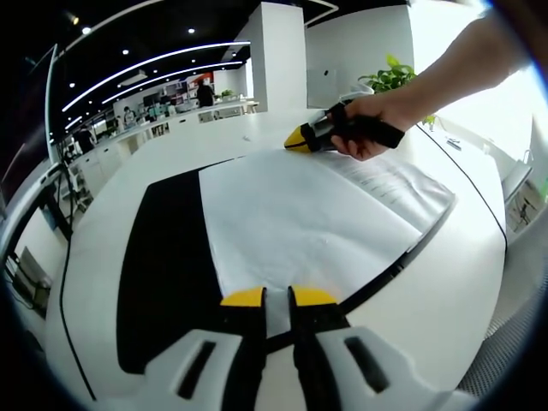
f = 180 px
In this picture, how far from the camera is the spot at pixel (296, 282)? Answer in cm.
12.5 cm
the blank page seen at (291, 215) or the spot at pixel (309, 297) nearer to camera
the spot at pixel (309, 297)
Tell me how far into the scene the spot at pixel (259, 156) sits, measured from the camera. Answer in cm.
32.9 cm
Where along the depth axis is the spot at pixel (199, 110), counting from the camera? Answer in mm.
2092 mm
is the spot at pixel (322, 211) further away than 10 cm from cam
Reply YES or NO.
YES
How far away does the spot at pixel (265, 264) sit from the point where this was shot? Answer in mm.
141 mm
